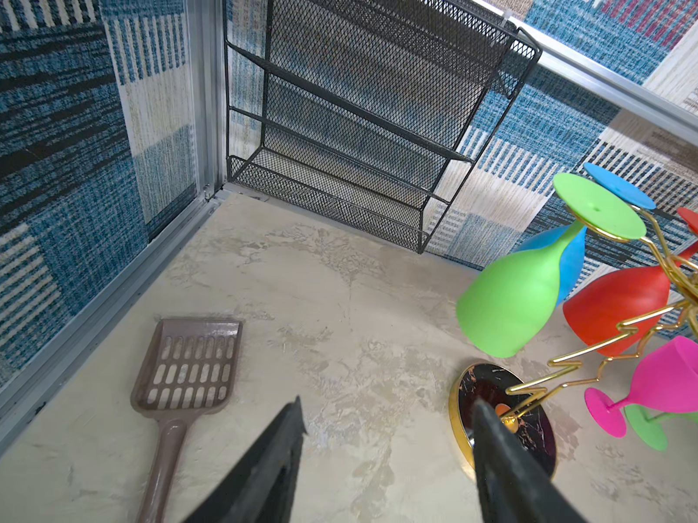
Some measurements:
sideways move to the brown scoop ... Left by 215 mm.
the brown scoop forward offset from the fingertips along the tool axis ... 173 mm.
